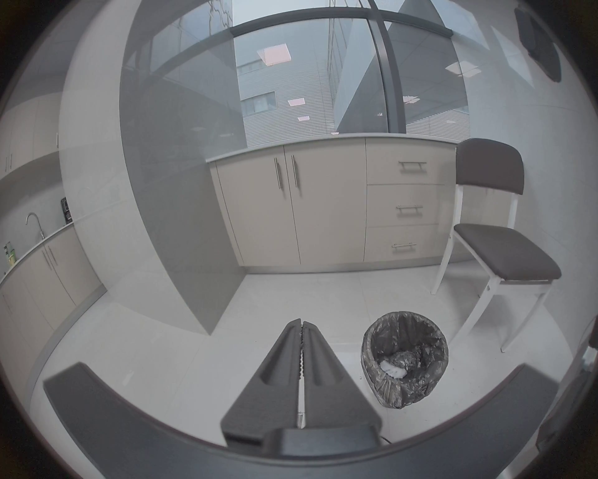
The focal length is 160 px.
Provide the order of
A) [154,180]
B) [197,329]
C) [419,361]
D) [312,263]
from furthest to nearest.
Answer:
[312,263] > [197,329] > [154,180] > [419,361]

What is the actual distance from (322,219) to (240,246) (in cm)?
52.4

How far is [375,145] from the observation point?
625mm

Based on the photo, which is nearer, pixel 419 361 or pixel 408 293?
pixel 419 361

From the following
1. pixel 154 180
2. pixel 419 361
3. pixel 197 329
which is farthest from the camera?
pixel 197 329

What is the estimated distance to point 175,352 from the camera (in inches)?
22.42

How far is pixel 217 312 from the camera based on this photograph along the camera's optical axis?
2.510 ft

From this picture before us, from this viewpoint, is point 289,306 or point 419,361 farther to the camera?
point 289,306

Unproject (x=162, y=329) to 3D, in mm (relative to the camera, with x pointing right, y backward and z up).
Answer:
(-800, -685, -529)

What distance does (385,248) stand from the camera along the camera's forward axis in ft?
2.80

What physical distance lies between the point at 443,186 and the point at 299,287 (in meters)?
1.00

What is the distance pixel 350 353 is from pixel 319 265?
563 mm

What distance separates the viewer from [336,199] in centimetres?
76.8

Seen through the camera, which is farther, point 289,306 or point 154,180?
point 289,306

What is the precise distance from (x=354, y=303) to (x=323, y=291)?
0.631ft

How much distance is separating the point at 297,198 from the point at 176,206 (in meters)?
0.55

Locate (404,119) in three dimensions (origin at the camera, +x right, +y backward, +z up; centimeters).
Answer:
(73.9, -82.9, 83.2)

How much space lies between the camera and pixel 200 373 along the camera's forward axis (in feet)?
1.61

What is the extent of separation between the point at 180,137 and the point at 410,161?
41.43 inches

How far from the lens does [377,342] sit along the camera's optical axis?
0.40 metres

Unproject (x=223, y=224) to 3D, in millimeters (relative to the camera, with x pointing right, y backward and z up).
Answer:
(-441, -894, 89)

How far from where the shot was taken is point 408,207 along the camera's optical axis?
2.389ft

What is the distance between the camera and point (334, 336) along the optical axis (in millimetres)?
633
